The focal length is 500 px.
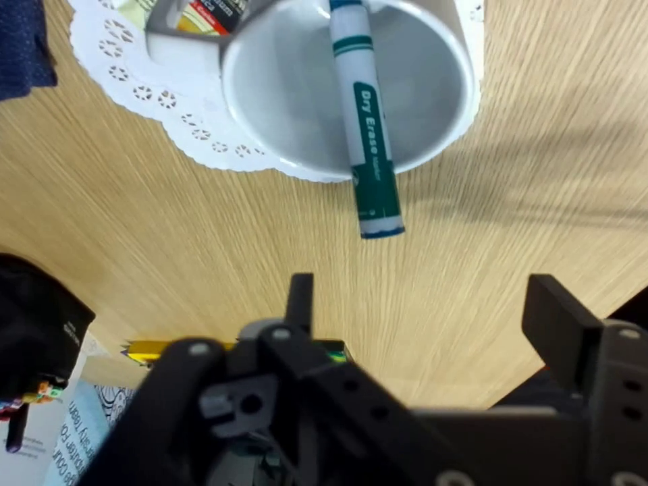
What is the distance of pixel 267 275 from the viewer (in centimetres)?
54.3

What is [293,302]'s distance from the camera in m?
0.139

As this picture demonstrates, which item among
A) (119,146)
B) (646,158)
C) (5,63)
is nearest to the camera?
(5,63)

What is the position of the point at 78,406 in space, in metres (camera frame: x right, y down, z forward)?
(-0.590, 0.392, 1.196)

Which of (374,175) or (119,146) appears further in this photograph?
(119,146)

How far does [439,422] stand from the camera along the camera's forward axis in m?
0.093

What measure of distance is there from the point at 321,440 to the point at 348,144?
13.7 cm

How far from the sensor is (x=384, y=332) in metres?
0.667

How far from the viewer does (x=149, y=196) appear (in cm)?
42.8

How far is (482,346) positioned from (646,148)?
415 mm

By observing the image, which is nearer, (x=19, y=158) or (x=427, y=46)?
(x=427, y=46)

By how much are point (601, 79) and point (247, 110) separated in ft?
0.671

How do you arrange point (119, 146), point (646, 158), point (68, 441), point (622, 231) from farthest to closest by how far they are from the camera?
point (68, 441)
point (622, 231)
point (119, 146)
point (646, 158)

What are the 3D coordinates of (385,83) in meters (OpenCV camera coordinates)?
(0.026, -0.068, 0.210)

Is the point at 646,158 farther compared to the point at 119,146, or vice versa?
the point at 119,146

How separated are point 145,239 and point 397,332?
0.345 metres

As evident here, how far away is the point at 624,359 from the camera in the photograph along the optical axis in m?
0.106

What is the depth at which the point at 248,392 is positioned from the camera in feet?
0.375

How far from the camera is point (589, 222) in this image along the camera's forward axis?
399mm

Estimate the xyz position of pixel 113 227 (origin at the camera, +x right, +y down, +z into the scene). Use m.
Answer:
(-0.204, -0.015, 0.481)

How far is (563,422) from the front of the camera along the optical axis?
0.093 metres

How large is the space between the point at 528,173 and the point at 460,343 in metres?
0.384

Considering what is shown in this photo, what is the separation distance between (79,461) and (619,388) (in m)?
1.382
